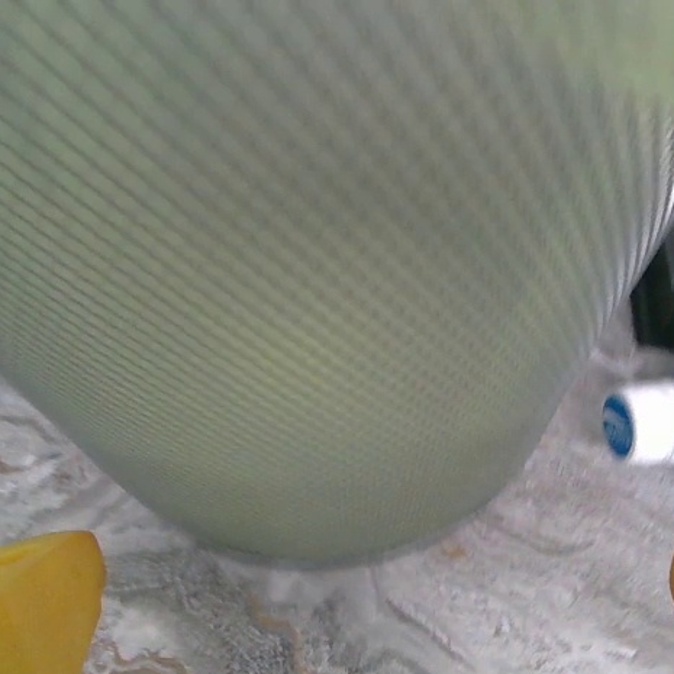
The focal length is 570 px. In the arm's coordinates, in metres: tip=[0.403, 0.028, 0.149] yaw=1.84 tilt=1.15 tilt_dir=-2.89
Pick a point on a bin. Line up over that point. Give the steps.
Bin: at (268, 260)
Spot straight below the gripper: below the picture
Gap right in the picture ≈ -0.018 m
Gap up in the picture ≈ 0.029 m
Picture right, in the arm's axes = (cos(yaw), sin(yaw)) = (cos(1.84), sin(1.84)) = (-0.266, 0.964)
Picture up, in the arm's axes = (-sin(yaw), cos(yaw)) = (-0.964, -0.266)
Move = gap right × picture right + gap up × picture up = -0.018 × (-0.266, 0.964) + 0.029 × (-0.964, -0.266) = (-0.023, -0.025) m
Target = tip + move = (0.403, 0.028) + (-0.023, -0.025) = (0.380, 0.003) m
Length of the move = √((-0.023)² + (-0.025)²) = 0.034 m
Already lined up (within 0.02 m)? 0.034 ≥ 0.02, so no
